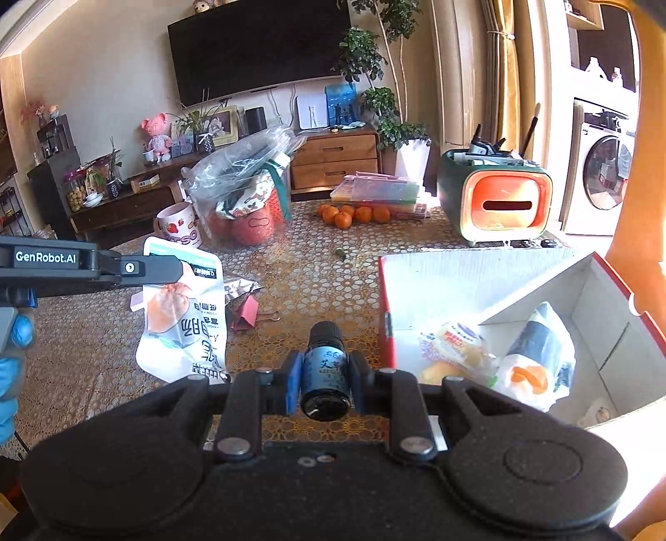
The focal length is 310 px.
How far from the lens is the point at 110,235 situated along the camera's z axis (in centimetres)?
207.5

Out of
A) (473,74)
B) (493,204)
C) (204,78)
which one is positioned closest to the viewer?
(493,204)

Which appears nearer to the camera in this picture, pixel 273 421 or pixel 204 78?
pixel 273 421

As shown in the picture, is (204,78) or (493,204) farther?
(204,78)

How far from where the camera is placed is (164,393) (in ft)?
0.249

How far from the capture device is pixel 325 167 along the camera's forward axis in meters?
1.685

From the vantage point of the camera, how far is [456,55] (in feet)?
3.887

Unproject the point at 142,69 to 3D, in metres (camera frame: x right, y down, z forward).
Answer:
(-1.322, -1.545, 1.530)

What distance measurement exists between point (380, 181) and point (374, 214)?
0.110 meters

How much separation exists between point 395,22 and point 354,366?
1881 mm

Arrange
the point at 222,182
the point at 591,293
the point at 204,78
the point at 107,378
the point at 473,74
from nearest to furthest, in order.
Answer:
the point at 591,293 < the point at 107,378 < the point at 222,182 < the point at 473,74 < the point at 204,78

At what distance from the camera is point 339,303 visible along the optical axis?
0.422 m

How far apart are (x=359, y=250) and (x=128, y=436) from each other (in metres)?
0.496

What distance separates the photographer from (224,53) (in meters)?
1.477

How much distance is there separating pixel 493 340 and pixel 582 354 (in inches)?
5.02

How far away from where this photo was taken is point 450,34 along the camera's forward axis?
1.127m

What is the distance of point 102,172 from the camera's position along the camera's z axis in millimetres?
1860

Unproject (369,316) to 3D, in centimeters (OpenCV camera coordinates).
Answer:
(5.5, 4.1, 39.4)

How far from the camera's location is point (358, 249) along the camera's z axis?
532 mm

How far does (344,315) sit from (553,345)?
0.844ft

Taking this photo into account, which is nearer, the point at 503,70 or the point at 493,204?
the point at 493,204

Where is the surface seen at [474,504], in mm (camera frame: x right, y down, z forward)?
(25, 37, 38)

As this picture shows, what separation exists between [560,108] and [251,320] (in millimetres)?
1685
